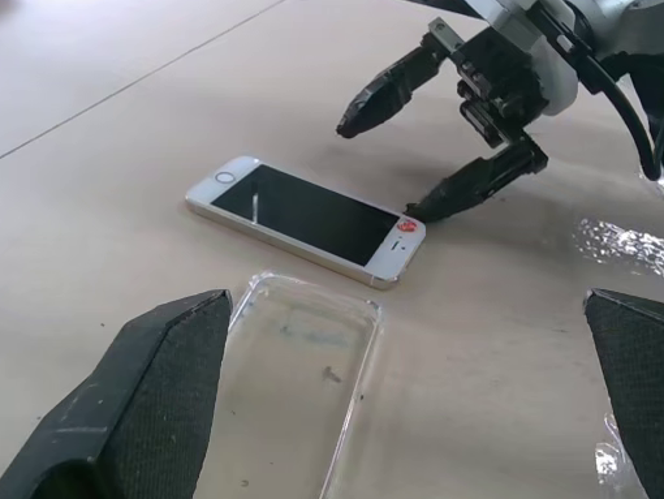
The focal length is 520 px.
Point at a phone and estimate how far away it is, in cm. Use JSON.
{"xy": [305, 218], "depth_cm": 26.4}
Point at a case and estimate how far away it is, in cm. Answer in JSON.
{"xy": [277, 429], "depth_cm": 17.9}
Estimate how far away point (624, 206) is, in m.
0.34
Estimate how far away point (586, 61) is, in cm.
25.0
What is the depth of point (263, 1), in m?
0.51
